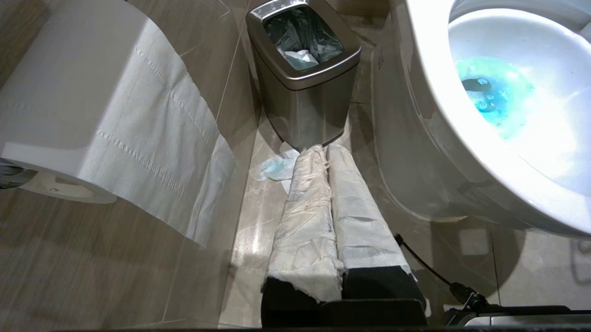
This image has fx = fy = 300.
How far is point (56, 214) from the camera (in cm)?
23.1
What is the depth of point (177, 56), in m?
0.204
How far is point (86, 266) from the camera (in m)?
0.266
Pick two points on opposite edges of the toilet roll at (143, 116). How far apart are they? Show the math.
Physical span ≈ 17.3 cm
Edge pixels: (12, 74), (227, 144)
Apparent span = √((227 − 12)² + (144 − 74)²) = 226 px
